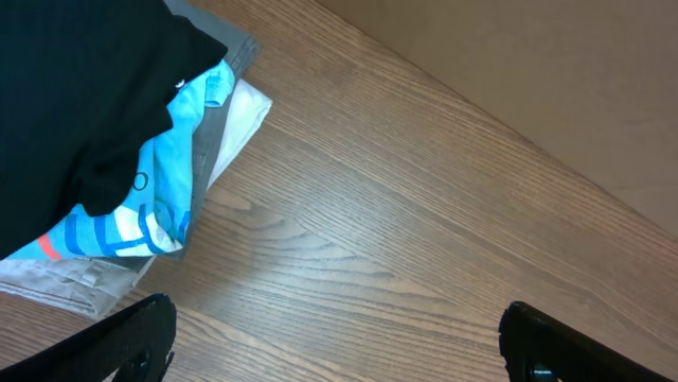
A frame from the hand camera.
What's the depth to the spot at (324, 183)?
Looks like 40.0 centimetres.
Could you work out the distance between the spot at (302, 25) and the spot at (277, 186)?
About 19.6 centimetres.
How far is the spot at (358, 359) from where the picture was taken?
Roughly 39.1 centimetres.
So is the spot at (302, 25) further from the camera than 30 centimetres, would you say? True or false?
true
